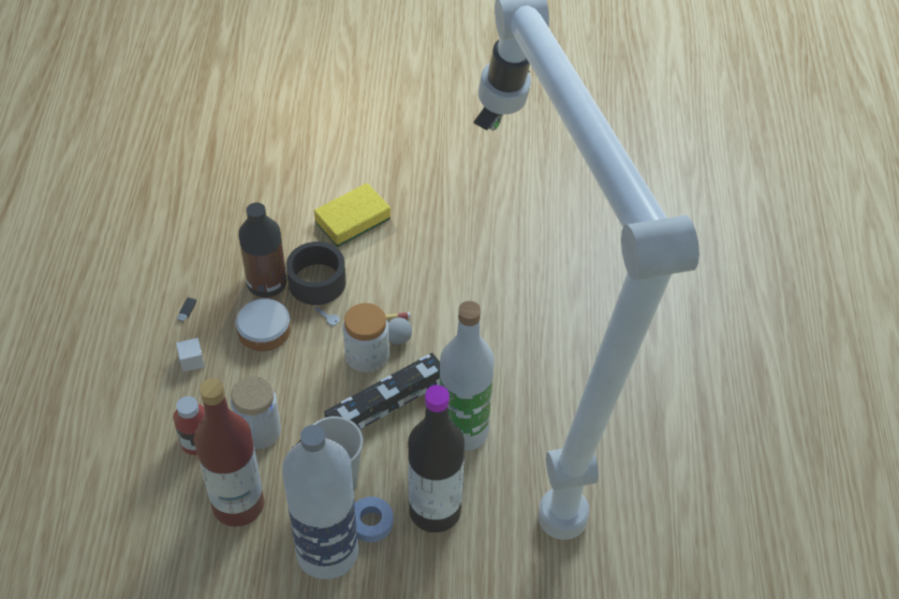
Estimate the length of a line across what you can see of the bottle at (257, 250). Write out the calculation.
True span ≈ 6.3 cm
Edges: (242, 253), (281, 246)
Apparent span = √((281 − 242)² + (253 − 246)²) = 40 px
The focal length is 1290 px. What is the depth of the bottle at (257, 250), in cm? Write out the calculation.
Distance = focal length × true span ÷ apparent span = 1290 × 6.3 ÷ 40 = 203.2 cm
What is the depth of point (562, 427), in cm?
196.7
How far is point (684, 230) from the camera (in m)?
1.21
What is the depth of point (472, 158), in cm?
230.8
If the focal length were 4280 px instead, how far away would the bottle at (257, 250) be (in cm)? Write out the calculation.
Distance = focal length × true span ÷ apparent span = 4280 × 6.3 ÷ 40 = 674.1 cm
